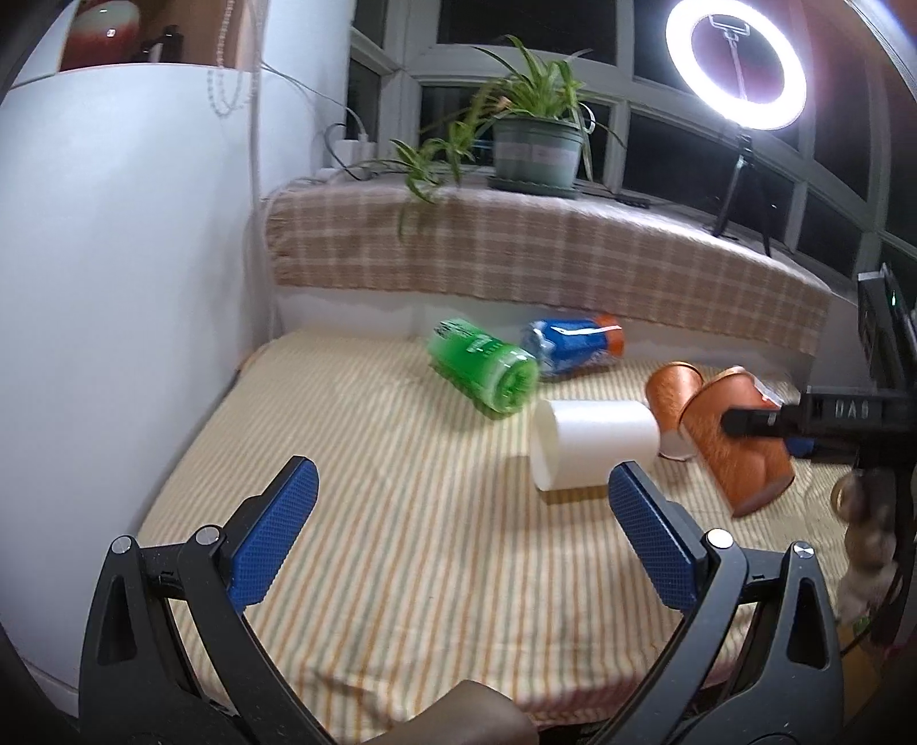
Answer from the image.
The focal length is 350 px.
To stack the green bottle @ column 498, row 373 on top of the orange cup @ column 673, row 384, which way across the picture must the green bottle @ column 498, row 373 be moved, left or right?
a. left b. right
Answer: b
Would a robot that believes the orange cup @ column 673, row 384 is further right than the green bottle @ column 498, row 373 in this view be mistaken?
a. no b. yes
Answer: a
